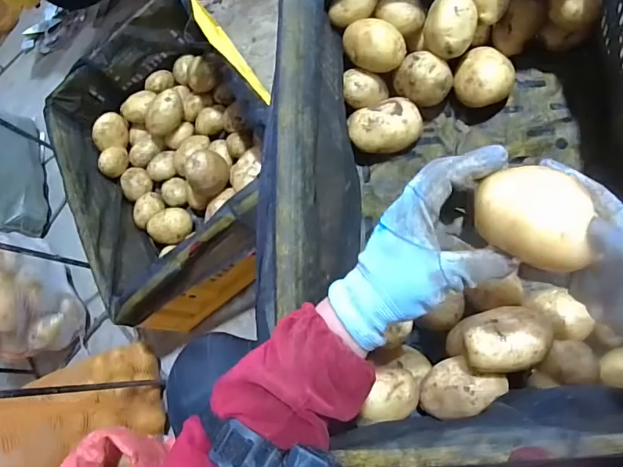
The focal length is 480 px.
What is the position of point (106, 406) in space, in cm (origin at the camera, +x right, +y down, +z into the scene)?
(-42.9, 32.5, 86.8)

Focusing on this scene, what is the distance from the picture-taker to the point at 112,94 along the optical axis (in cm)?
103.8

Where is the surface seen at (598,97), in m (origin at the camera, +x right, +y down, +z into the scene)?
(0.348, -0.189, 0.513)

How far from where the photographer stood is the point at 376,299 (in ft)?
1.039

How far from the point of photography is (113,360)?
0.881 m

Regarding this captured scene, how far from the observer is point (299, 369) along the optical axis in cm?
31.3

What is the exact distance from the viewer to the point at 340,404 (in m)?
0.317

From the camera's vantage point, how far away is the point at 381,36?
557 mm

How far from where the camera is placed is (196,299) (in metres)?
0.871

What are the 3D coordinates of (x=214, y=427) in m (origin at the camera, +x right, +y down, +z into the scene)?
(-0.073, 0.134, 0.318)

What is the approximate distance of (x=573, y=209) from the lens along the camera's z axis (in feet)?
0.907

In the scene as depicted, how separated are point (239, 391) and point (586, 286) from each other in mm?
267

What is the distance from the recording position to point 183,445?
12.58 inches
